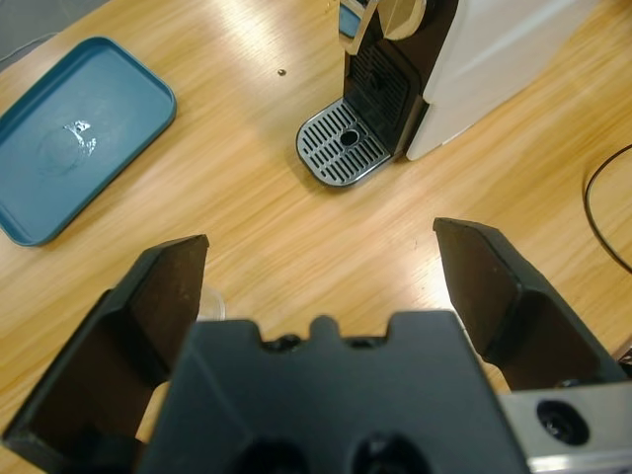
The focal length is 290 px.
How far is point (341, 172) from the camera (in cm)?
29.1
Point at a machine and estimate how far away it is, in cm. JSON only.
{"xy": [431, 64], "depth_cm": 18.3}
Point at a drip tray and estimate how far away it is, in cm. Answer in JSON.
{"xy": [339, 148], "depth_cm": 29.6}
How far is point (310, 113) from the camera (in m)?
0.33
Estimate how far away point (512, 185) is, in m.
0.31
